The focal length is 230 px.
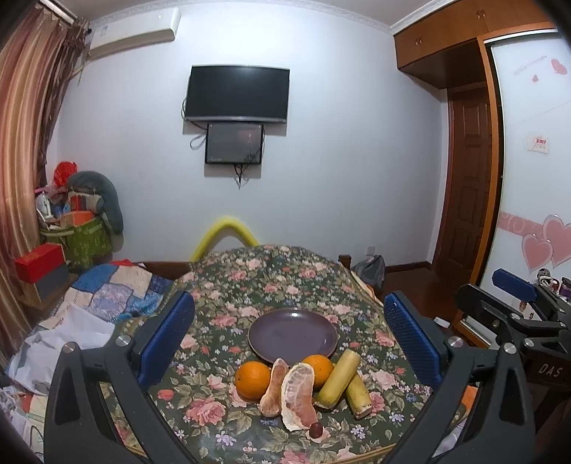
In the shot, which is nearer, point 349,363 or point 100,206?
point 349,363

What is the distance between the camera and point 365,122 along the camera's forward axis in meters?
1.676

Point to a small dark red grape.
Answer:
(316, 430)

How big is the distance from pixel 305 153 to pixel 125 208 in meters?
1.467

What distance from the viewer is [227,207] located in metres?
1.638

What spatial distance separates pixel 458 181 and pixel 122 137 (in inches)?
118.81

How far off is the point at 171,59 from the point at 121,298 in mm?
1686

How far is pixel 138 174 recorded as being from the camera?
4.628ft

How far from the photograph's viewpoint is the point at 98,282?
2.509ft

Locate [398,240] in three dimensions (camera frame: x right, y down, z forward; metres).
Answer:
(1.132, 0.087, 2.083)

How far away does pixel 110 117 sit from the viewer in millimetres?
1220

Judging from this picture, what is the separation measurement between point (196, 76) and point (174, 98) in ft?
0.759

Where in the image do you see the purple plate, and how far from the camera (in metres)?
[292,335], 0.482 metres

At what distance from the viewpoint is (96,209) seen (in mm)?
1215

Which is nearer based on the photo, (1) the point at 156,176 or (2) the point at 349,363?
(2) the point at 349,363

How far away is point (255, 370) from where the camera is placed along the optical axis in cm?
31.2

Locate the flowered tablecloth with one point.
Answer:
(229, 285)

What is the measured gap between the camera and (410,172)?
1.896m

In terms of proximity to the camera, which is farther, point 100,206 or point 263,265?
point 100,206

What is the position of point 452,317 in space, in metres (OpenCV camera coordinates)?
(1.340, 0.701, 1.377)
